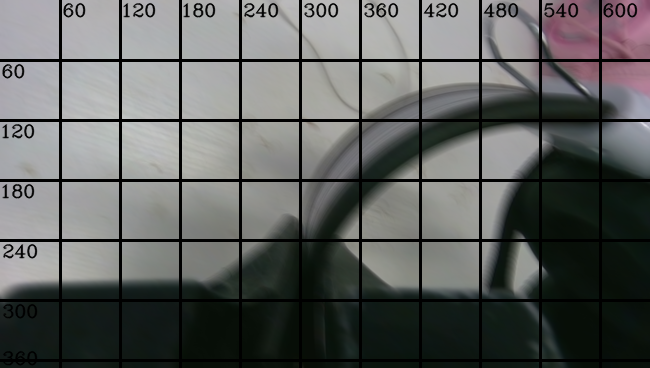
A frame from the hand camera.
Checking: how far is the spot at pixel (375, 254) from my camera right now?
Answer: 31.6cm
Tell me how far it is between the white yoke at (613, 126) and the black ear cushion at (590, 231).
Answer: 4.2cm
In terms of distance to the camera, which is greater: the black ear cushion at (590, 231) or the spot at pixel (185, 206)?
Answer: the spot at pixel (185, 206)
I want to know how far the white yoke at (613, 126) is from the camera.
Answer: 8.4cm
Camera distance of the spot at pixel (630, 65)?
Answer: 34.0cm
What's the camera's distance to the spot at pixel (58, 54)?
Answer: 20.8cm
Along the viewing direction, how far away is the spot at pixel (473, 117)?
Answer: 8.3cm
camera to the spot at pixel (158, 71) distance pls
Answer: 23.3cm
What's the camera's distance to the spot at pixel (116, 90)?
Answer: 22.2cm
